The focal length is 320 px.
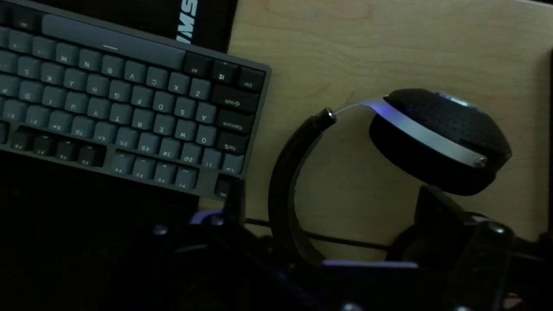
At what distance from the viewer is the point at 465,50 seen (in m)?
0.297

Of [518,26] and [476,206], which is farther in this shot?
[476,206]

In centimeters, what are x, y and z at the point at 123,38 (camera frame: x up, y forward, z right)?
(10.4, 27.7, -13.3)

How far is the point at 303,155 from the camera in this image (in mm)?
289

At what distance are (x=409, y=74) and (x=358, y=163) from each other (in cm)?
9.8

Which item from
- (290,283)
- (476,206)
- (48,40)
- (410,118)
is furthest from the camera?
(476,206)

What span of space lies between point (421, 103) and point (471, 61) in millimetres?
114

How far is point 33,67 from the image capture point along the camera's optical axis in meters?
0.279

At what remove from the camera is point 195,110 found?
28.8cm

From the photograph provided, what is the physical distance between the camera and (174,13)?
28.7 cm

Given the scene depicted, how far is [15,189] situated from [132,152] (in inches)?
5.45

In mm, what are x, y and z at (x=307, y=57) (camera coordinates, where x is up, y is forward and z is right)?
(94, 297, 30)

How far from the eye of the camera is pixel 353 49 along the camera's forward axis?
0.970 ft

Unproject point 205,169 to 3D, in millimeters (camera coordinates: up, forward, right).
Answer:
(-12, 302, -67)

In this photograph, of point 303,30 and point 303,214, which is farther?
point 303,214

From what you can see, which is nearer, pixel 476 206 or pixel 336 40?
pixel 336 40

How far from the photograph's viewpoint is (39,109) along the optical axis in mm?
284

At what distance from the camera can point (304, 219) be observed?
33.5cm

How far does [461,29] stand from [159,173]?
12.13 inches

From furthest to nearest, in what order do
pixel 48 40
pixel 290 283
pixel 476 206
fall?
pixel 476 206 > pixel 48 40 > pixel 290 283

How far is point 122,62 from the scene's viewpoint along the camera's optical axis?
0.919 feet

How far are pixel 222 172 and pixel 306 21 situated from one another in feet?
0.525

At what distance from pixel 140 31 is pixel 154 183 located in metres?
0.136
